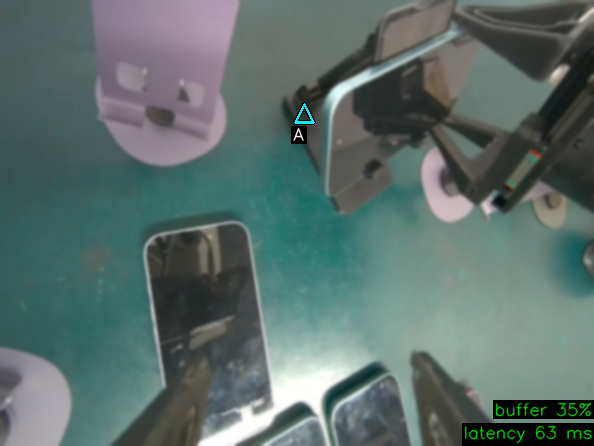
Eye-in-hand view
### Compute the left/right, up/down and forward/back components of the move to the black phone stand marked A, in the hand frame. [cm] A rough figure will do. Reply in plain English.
Travel 0 centimetres to the left, 5 centimetres up and 20 centimetres forward.

